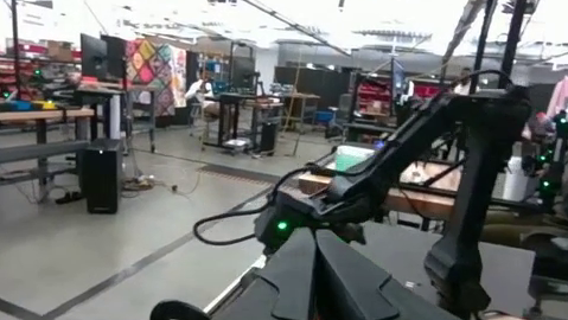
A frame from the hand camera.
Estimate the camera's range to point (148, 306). around 2.07 meters
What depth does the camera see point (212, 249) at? around 2.85 meters
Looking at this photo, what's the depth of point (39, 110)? around 3.24 meters
